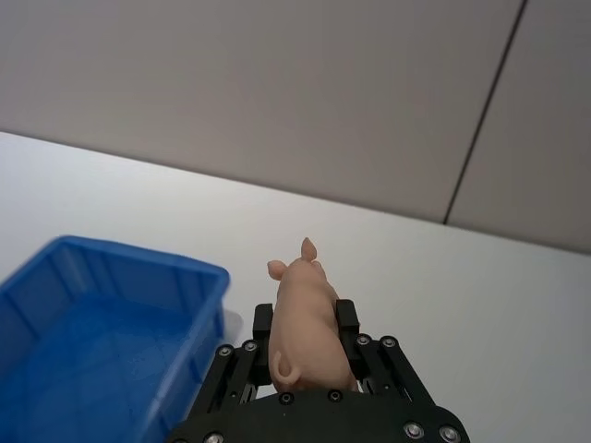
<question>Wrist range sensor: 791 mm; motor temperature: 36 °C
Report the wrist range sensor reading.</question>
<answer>The wrist range sensor reads 791 mm.</answer>
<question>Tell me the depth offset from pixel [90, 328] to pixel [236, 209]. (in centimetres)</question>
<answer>15.6</answer>
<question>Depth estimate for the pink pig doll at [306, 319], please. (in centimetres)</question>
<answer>14.6</answer>
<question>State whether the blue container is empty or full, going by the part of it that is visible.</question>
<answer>The visible part of the blue container is empty.</answer>
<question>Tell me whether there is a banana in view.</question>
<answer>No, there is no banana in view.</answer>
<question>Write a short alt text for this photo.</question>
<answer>A black robotic gripper holds a pink toy pig above a white surface beside a blue bin.</answer>
